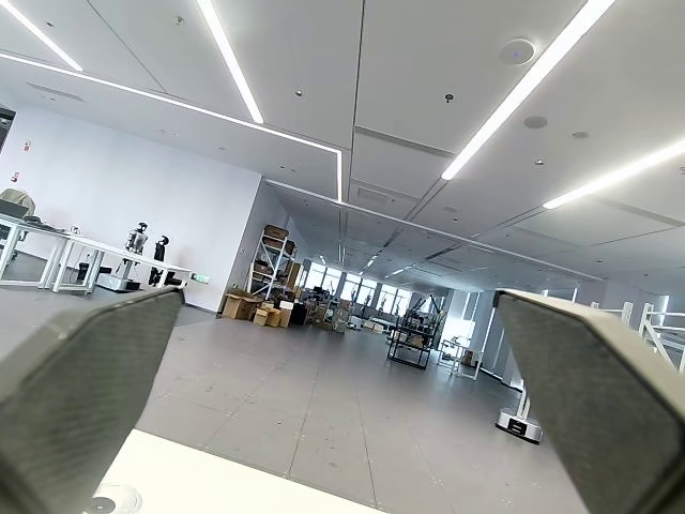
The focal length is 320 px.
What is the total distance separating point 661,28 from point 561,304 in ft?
7.19

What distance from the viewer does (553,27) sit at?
5.016 ft

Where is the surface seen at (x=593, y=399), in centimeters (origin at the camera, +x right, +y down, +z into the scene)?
(4.4, 2.2, 5.7)

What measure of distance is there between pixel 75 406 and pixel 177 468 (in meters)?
0.44

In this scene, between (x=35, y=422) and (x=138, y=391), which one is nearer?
(x=35, y=422)

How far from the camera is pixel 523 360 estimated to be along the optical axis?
78 mm

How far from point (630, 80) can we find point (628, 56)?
167mm

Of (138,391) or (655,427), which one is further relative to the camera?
(138,391)

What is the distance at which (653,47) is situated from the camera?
1469 mm

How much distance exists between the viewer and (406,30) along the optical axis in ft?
5.81

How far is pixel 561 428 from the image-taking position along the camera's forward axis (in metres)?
0.07

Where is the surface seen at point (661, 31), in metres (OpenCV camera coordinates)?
(1.430, -1.089, 1.386)

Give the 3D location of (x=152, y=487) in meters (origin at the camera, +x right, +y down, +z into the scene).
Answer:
(-0.211, 0.237, 0.363)

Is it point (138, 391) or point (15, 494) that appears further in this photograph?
point (138, 391)

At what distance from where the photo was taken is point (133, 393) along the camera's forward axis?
70 millimetres

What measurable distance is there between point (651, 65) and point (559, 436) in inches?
92.50

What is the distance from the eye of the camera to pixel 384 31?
71.50 inches

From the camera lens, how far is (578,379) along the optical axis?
0.198ft

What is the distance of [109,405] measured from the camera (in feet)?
0.20

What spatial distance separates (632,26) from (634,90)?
411 millimetres
